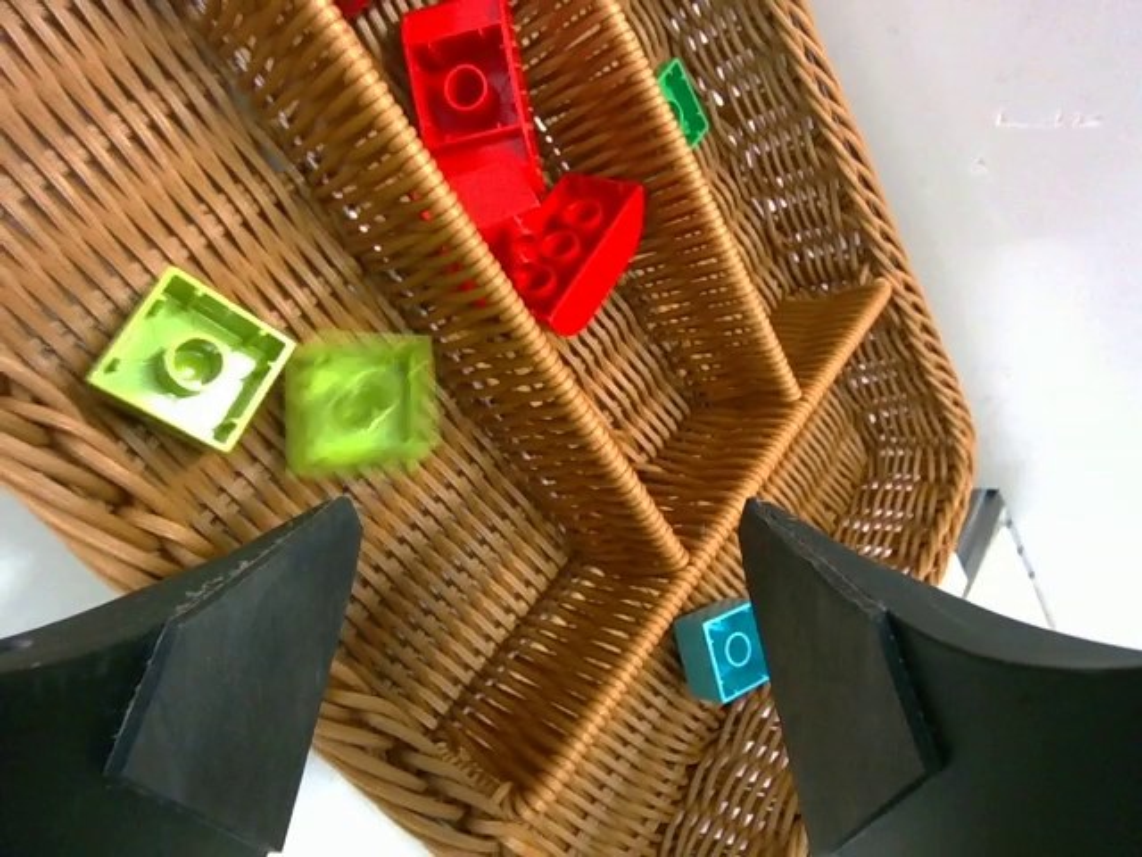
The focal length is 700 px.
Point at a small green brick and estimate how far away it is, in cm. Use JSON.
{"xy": [191, 361], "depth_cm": 16.2}
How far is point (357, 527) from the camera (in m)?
0.155
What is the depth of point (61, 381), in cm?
16.1
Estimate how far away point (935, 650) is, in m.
0.071
